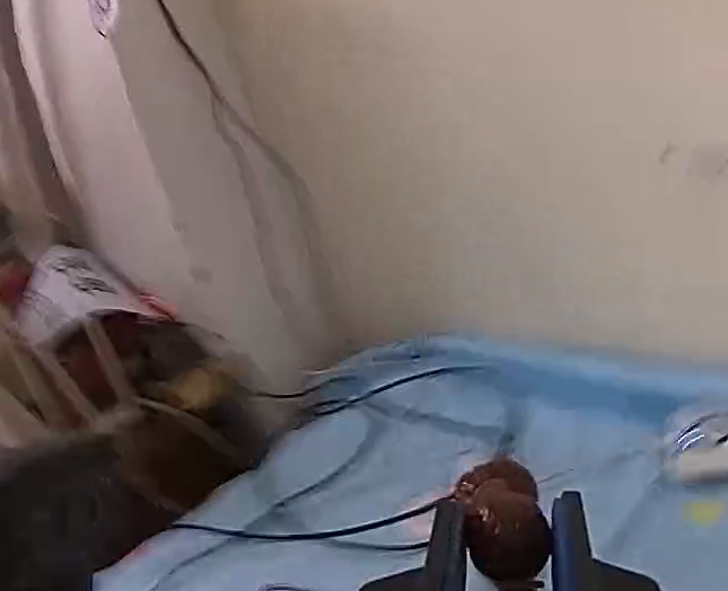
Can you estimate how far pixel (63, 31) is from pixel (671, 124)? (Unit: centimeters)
78.3 cm

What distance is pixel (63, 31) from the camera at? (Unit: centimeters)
84.1 cm

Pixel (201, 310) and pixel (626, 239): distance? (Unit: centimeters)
53.5 cm

